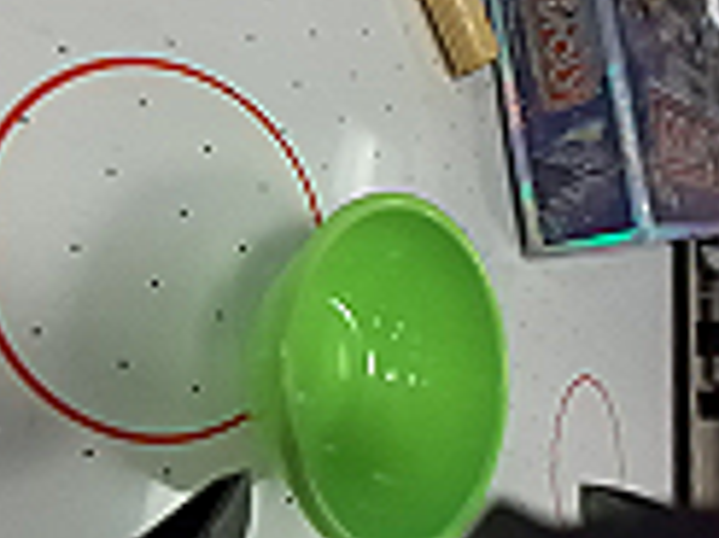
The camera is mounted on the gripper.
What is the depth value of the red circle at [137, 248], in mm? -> ~160 mm
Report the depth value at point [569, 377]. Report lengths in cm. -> ~38.1 cm
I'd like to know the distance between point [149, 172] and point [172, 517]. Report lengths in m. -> ~0.108 m
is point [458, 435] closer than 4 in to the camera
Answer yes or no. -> no
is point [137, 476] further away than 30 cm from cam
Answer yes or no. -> no
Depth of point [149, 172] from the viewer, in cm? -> ~16.5 cm
